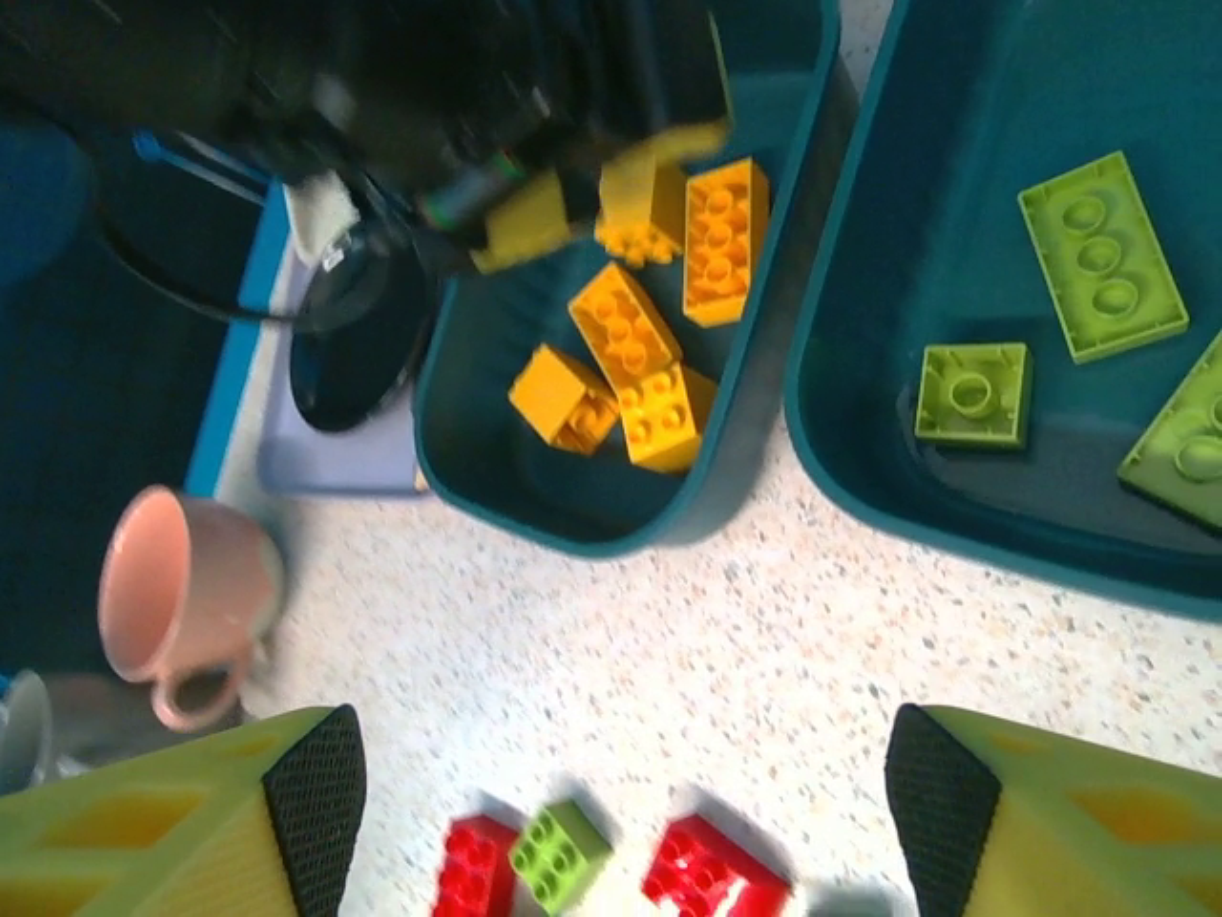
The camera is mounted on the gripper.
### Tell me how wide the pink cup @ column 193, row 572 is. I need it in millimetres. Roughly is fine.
117

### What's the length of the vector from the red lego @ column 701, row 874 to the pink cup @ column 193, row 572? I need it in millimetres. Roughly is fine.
333

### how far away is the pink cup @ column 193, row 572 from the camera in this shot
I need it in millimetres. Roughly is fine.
434

